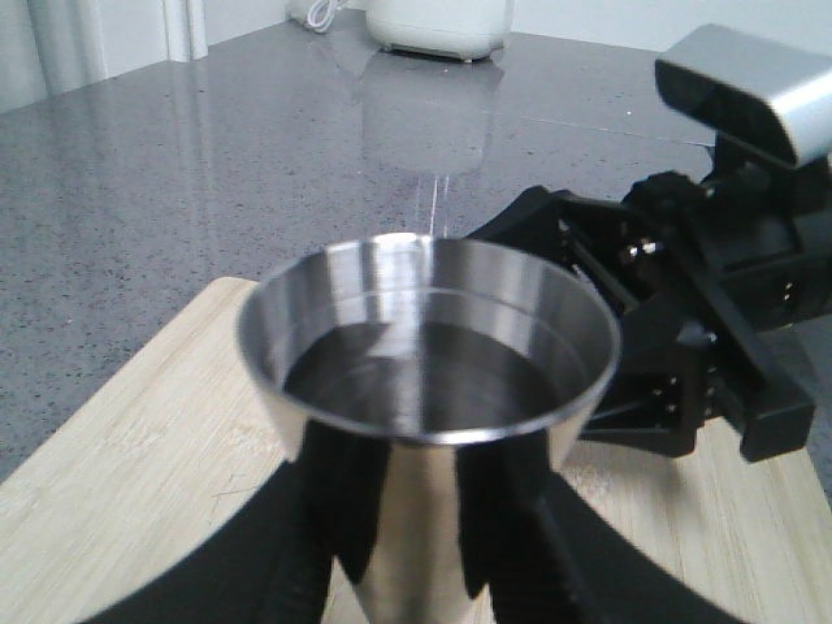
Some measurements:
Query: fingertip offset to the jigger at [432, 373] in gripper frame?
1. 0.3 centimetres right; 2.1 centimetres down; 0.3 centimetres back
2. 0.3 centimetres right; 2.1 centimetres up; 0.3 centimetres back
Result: 2
